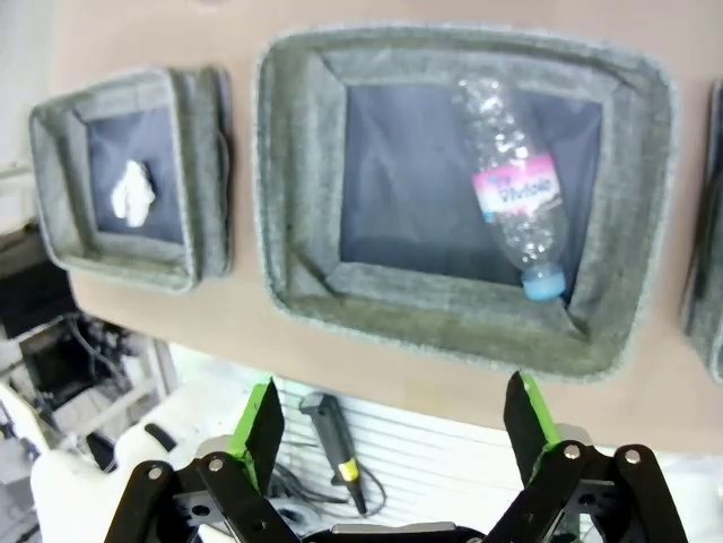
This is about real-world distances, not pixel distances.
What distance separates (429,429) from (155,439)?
0.407m

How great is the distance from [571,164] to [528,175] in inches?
2.45

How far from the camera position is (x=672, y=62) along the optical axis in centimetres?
22.6

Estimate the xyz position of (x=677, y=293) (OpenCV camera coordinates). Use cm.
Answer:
(27.4, 0.9, 28.3)

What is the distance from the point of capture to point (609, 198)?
0.276 metres

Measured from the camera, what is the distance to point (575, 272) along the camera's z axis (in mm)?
307

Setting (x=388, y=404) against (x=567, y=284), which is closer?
(x=567, y=284)

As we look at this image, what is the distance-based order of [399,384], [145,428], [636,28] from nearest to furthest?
[636,28], [399,384], [145,428]

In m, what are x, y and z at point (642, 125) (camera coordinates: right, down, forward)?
(0.208, -0.116, 0.238)

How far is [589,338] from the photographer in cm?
29.7

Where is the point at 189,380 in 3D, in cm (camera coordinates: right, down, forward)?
(-30.0, 17.3, 67.6)

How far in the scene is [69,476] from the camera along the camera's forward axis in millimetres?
403

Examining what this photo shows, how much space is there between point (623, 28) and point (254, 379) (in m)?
0.672

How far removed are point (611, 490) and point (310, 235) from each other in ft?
1.037

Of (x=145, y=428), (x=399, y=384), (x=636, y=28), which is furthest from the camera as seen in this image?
(x=145, y=428)

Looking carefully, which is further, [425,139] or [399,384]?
[399,384]

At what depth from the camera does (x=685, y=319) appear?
282 mm

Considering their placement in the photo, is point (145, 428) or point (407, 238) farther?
point (145, 428)

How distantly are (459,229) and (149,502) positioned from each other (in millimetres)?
300

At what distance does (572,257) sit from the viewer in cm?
30.5

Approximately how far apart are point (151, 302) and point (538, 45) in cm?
50.3

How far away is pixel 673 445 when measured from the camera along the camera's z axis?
1.053 ft

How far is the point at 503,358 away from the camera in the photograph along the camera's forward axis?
0.914 ft
